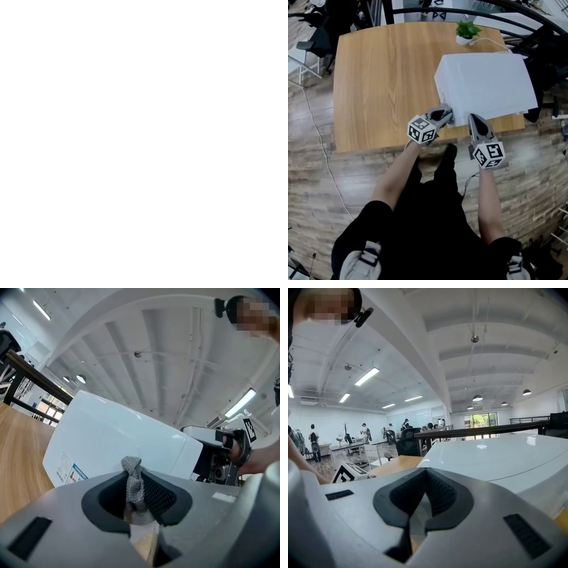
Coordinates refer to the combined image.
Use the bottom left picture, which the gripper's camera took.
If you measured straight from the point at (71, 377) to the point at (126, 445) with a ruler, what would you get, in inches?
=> 323.4 inches
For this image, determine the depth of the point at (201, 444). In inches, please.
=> 4.4 inches
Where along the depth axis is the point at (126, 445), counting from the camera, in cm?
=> 12.6 centimeters
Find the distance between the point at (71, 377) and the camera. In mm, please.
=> 4812 millimeters
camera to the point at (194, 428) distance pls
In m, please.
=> 0.142 meters
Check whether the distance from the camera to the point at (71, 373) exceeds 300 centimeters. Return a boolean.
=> true
